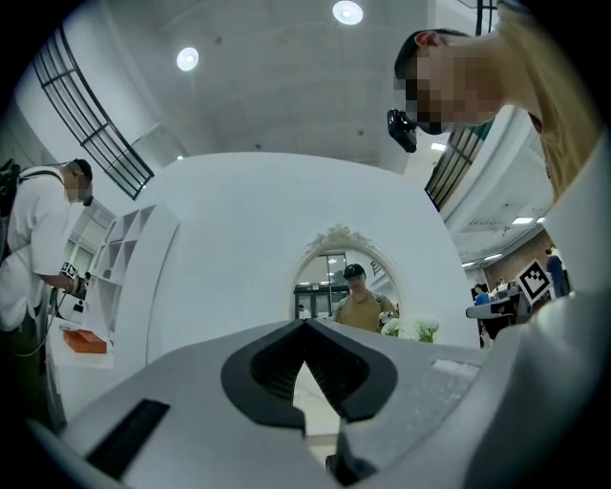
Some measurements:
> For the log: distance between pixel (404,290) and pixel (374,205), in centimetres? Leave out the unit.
50.0
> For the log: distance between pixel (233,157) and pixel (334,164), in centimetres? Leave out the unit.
116.9
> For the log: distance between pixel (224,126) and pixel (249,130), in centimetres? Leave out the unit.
73.3
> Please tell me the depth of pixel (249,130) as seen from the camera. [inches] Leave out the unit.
132.3
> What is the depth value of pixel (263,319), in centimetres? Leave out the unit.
57.0
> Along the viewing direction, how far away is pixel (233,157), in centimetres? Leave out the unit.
138.8
